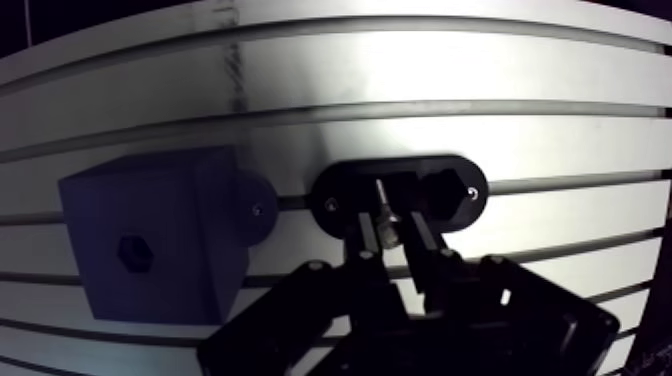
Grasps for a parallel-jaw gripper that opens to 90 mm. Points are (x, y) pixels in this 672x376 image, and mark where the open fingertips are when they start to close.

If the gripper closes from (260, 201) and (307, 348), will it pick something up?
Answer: No

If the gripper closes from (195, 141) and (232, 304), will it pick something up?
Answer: Yes

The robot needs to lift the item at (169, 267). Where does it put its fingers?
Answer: [[182, 141], [237, 302]]

